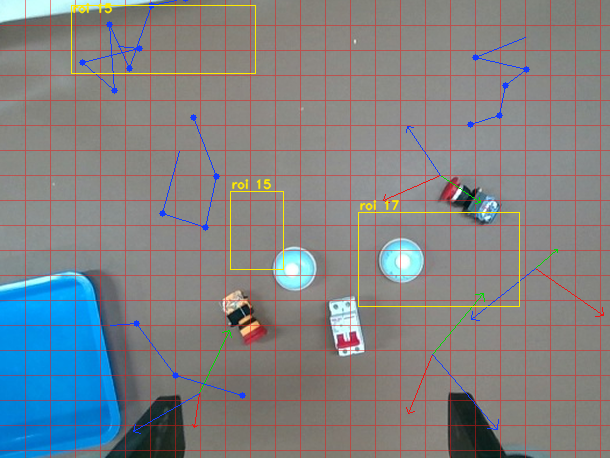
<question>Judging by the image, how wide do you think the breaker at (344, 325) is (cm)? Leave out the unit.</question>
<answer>4.0</answer>
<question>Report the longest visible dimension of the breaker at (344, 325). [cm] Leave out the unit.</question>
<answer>7.8</answer>
